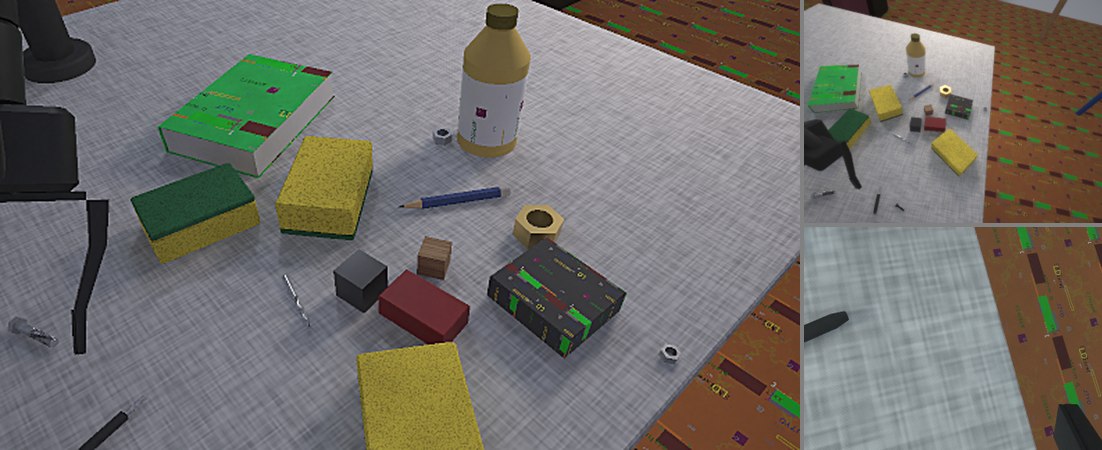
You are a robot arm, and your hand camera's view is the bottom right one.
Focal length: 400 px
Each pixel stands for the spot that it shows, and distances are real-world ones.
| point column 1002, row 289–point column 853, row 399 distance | 120.4 cm |
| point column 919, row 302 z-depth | 21.8 cm |
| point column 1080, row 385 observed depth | 141.1 cm |
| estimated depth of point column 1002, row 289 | 136.5 cm |
